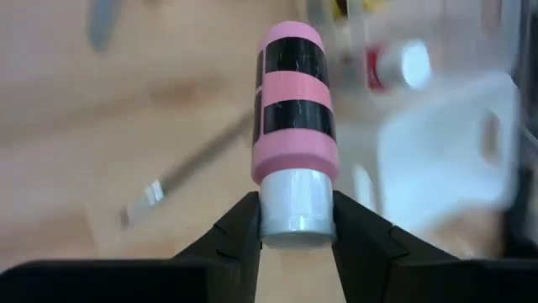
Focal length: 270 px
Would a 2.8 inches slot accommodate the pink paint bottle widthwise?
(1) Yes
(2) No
1
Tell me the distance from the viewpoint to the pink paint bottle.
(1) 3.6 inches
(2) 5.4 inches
1
